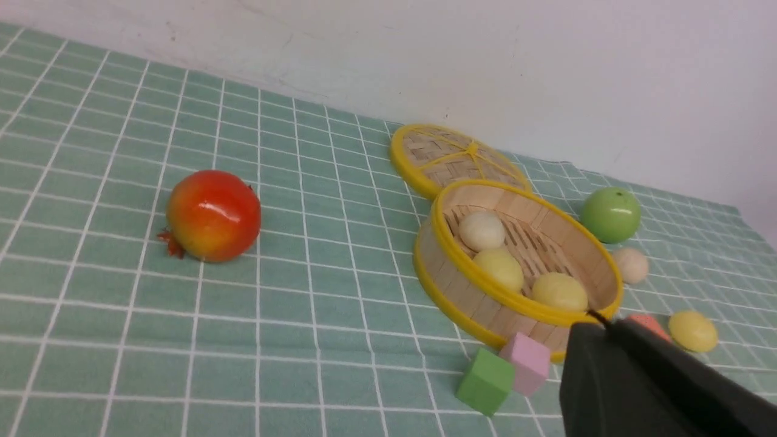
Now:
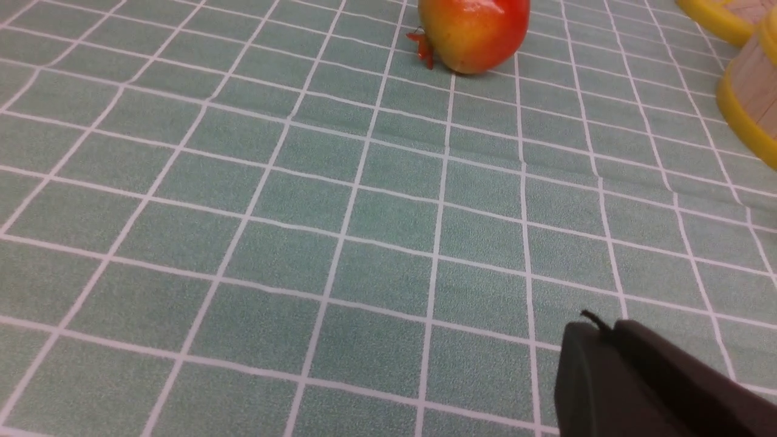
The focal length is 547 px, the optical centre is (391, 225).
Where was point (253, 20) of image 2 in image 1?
[7, 225]
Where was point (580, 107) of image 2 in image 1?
[308, 280]
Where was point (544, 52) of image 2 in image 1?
[284, 226]
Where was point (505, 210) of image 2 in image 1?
[242, 395]
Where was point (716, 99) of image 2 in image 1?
[412, 256]
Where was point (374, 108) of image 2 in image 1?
[128, 309]
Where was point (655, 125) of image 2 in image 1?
[365, 289]
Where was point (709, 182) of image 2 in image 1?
[400, 336]
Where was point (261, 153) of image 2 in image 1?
[18, 380]
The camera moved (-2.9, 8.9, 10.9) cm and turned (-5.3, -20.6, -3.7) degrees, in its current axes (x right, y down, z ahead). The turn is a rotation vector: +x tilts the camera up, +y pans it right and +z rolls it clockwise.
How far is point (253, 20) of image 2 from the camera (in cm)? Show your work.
Same point in image 1: (7, 225)
Lens distortion: small
Corrected for the turn = (7, 225) rotated by (5.3, 20.6, 3.7) degrees = (251, 162)
Disparity in y = 162 − 20 = 142 px
Pixels from centre = 162 − 225 = -63 px
Depth = (focal length × move down − pixels from centre × move ahead) / disparity = (547 × 8.9 − (-63) × 10.9) / 142 = (4868.3 − (-686.7)) / 142 = 5555 / 142 = 39.1 cm
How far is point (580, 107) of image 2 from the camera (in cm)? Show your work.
Same point in image 1: (308, 280)
Lens distortion: small
Corrected for the turn = (308, 280) rotated by (5.3, 20.6, 3.7) degrees = (505, 230)
Disparity in y = 230 − 107 = 123 px
Pixels from centre = 230 − 225 = 5 px
Depth = (focal length × move down − pixels from centre × move ahead) / disparity = (547 × 8.9 − 5 × 10.9) / 123 = (4868.3 − 54.5) / 123 = 4813.8 / 123 = 39.1 cm
